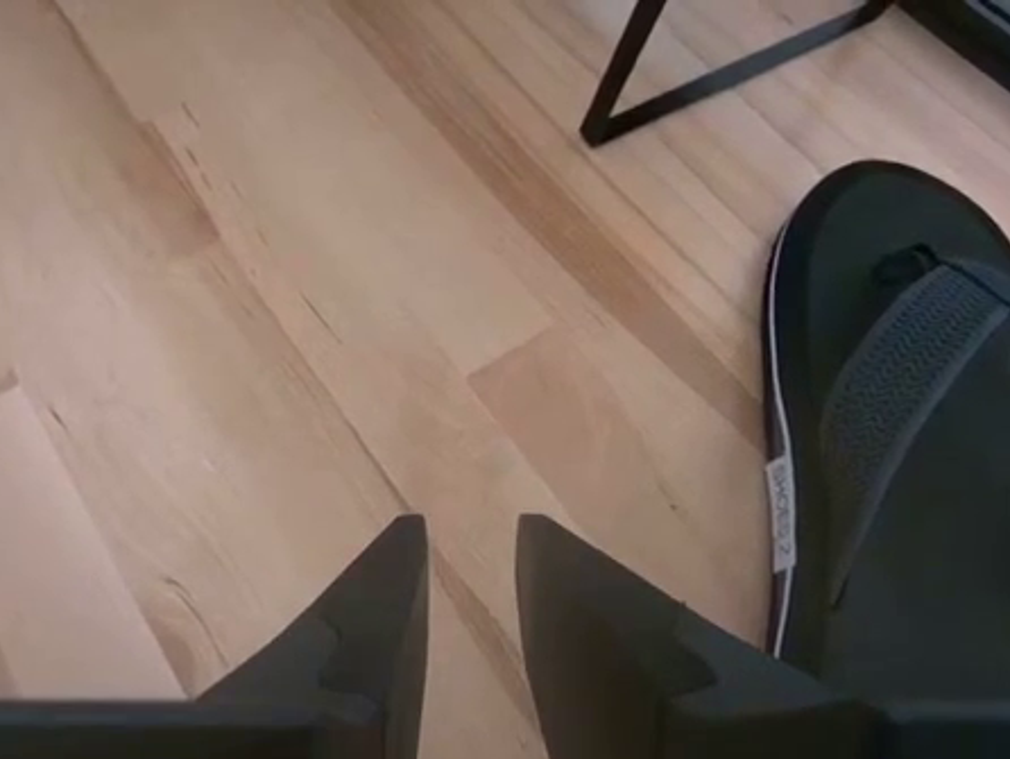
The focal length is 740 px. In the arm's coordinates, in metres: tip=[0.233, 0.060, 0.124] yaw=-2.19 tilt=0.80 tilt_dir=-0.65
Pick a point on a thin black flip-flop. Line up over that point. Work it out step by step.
Thin black flip-flop: pixel (943, 603)
Going straight down, the gripper lands at: (429, 654)
Offset right in the picture ≈ 0.164 m
Offset up in the picture ≈ 0.015 m
Picture right, in the arm's axes = (cos(yaw), sin(yaw)) = (cos(-2.19), sin(-2.19)) = (-0.580, -0.814)
Picture up, in the arm's axes = (-sin(yaw), cos(yaw)) = (0.814, -0.580)
Move = offset right * picture right + offset up * picture up = 0.164 * (-0.580, -0.814) + 0.015 * (0.814, -0.580) = (-0.083, -0.142) m
Goal = tip + move = (0.233, 0.060) + (-0.083, -0.142) = (0.150, -0.082) m
Length of the move = sqrt((-0.083)^2 + (-0.142)^2) = 0.164 m
Lined up already (within 0.02 m)? 0.164 >= 0.02, so no
